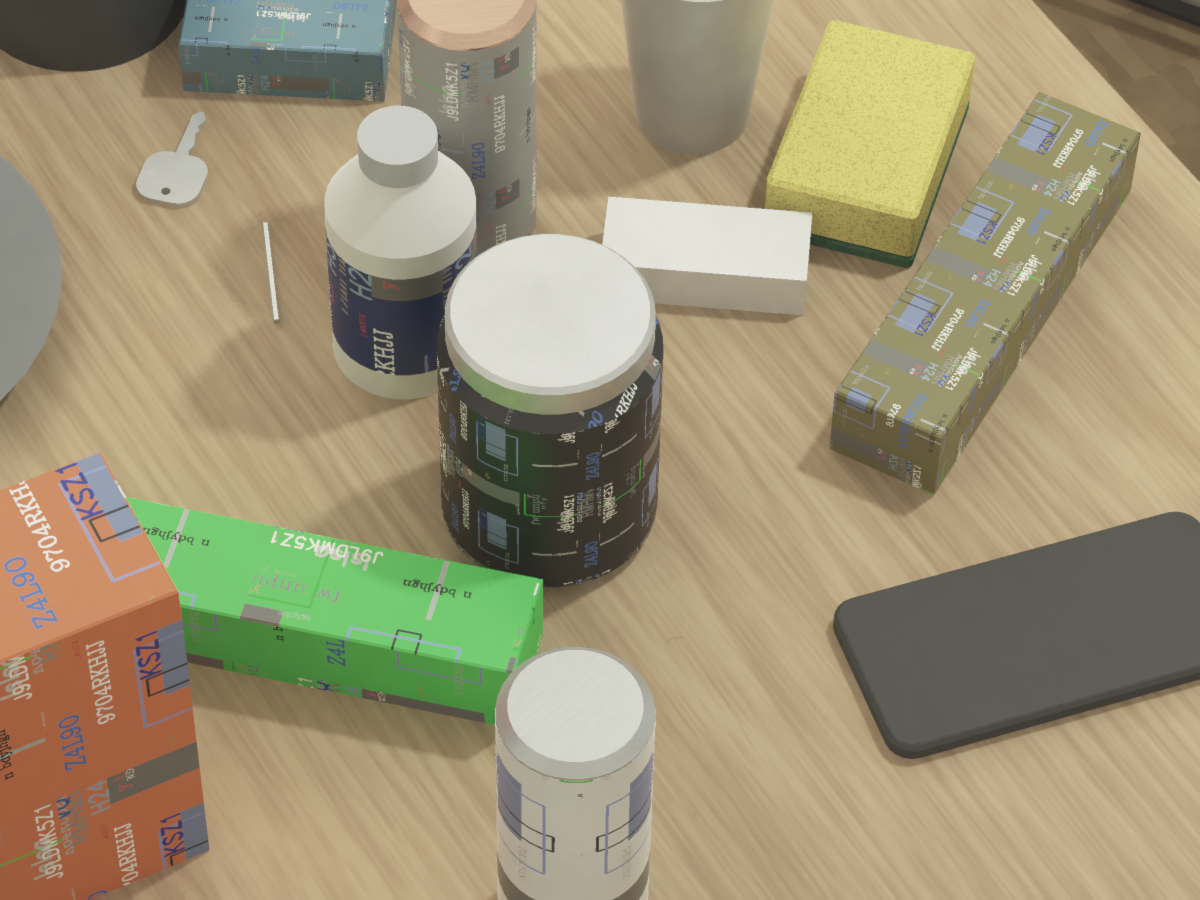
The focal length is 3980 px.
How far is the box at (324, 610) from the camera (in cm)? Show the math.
True size ~ 5.6 cm
Endpoints: (310, 686), (339, 539)
Size in pixels = sqrt((339 - 310)**2 + (686 - 539)**2) = 150 px
Depth = focal length * true size / size in pixels = 3980 * 5.6 / 150 = 148.6 cm
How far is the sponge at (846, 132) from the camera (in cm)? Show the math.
True size ~ 6.6 cm
Endpoints: (793, 113), (946, 168)
Size in pixels = sqrt((946 - 793)**2 + (168 - 113)**2) = 163 px
Depth = focal length * true size / size in pixels = 3980 * 6.6 / 163 = 161.2 cm
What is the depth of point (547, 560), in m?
1.487
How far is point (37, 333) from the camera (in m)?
1.560
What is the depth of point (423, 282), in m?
1.510
